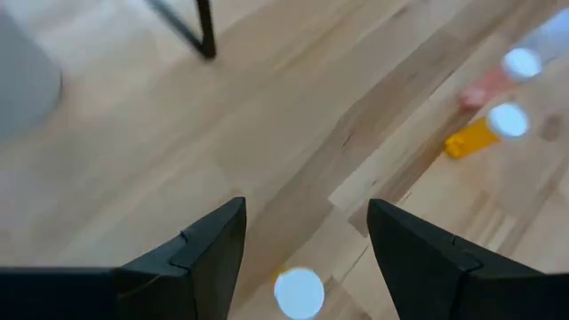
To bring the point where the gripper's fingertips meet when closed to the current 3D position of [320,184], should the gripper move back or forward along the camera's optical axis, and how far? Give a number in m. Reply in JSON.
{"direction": "forward", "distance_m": 0.129}

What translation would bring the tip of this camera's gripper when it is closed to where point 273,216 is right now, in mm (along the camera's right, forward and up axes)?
(-20, 116, -23)

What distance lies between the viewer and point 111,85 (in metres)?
0.234

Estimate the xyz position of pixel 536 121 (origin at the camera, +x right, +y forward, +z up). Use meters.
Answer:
(0.253, 0.289, 0.042)

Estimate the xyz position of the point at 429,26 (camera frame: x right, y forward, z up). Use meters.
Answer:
(0.152, 0.302, 0.144)

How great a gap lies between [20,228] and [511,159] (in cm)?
41.0

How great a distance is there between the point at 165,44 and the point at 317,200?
189 mm

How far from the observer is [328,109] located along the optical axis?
25.8 cm

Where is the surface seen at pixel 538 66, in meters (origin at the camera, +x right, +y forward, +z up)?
(0.199, 0.225, 0.076)

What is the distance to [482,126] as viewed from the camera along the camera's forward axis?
0.220m

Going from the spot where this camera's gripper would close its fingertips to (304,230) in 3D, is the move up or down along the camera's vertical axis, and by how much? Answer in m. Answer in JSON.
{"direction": "down", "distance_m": 0.035}

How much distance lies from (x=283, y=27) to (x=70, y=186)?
224 millimetres

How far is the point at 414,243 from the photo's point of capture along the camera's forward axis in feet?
0.248

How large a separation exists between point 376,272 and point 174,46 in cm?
25.5

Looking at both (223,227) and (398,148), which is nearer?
(223,227)

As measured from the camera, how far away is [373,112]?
26.4 centimetres

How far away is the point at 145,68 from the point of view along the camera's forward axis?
24.3 centimetres

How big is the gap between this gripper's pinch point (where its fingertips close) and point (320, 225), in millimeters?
125

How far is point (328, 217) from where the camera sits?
0.232 meters

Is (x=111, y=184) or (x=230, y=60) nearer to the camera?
(x=111, y=184)

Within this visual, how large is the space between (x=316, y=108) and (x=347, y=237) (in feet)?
0.371

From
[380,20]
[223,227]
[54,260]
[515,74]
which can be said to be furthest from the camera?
[380,20]

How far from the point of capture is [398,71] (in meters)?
0.280

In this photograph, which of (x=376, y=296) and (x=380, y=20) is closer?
(x=376, y=296)

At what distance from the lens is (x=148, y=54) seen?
0.810 ft

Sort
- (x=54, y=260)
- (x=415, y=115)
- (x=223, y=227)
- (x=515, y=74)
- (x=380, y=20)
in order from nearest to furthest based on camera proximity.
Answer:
(x=223, y=227) < (x=54, y=260) < (x=515, y=74) < (x=415, y=115) < (x=380, y=20)

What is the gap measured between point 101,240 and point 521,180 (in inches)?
14.17
